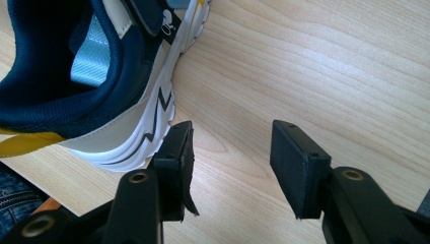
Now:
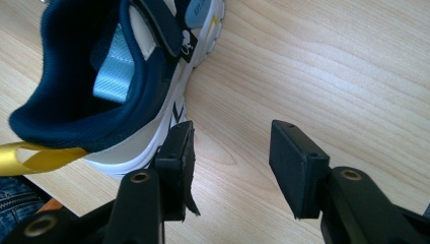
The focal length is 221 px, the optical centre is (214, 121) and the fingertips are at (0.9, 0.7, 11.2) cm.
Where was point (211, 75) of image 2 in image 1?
[199, 61]
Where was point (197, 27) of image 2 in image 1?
[181, 8]
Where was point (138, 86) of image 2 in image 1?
[114, 68]
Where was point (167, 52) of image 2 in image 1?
[145, 30]
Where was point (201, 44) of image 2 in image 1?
[186, 26]
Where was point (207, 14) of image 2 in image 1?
out of view
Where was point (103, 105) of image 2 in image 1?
[82, 90]
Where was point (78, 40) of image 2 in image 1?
[54, 22]
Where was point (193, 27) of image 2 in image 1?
[176, 8]
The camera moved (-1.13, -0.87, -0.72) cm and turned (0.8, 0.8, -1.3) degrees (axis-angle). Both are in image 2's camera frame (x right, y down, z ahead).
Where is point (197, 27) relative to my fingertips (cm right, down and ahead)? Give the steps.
Same point in image 1: (181, 8)
Lens distortion: small
With the camera's turn undone = (181, 8) rotated by (-0.8, -0.8, 1.3) degrees = (181, 11)
Disparity in x = 181 - 197 = -16 px
Pixels from centre = 181 - 214 = -33 px
Depth = (focal length * move right - pixels from centre * move ahead) / disparity = (221 * (-1.13) - (-33) * (-0.72)) / (-16) = (-249.73 - 23.76) / (-16) = -273.49 / (-16) = 17.1 cm
Right of the camera = (x - centre x) * depth / focal length = (197 - 214) * 17.1 / 221 = -1.3 cm
Down from the camera = (y - centre y) * depth / focal length = (27 - 121) * 17.1 / 221 = -7.3 cm
From the fingertips = (right, down, depth) - fingertips = (-1.3, -7.3, 17.1) - (0.9, 0.7, 11.2) = (-2.2, -8.0, 5.9) cm
Between the fingers? no
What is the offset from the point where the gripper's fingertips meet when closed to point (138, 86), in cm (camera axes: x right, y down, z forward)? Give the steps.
Same point in image 1: (114, 68)
Lens distortion: small
With the camera's turn undone = (114, 68) rotated by (-0.8, -0.8, 1.3) degrees = (112, 69)
Disparity in x = 112 - 138 = -26 px
Pixels from centre = 112 - 214 = -102 px
Depth = (focal length * move right - pixels from centre * move ahead) / disparity = (221 * (-1.13) - (-102) * (-0.72)) / (-26) = (-249.73 - 73.44) / (-26) = -323.17 / (-26) = 12.4 cm
Right of the camera = (x - centre x) * depth / focal length = (138 - 214) * 12.4 / 221 = -4.3 cm
Down from the camera = (y - centre y) * depth / focal length = (86 - 121) * 12.4 / 221 = -2.0 cm
From the fingertips = (right, down, depth) - fingertips = (-4.3, -2.0, 12.4) - (0.9, 0.7, 11.2) = (-5.2, -2.7, 1.2) cm
Between the fingers? no
